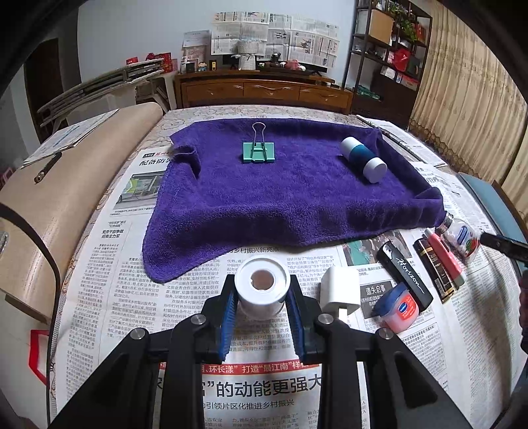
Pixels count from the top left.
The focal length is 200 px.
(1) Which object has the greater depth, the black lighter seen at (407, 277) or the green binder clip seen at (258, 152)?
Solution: green binder clip
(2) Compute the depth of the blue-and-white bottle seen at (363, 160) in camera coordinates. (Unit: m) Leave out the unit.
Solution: 0.240
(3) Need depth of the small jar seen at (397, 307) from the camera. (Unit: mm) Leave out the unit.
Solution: 123
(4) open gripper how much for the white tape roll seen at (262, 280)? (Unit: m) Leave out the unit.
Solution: 0.026
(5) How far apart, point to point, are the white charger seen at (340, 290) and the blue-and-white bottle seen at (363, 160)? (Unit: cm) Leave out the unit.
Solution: 19.8
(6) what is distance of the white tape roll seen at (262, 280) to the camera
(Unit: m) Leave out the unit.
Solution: 0.107
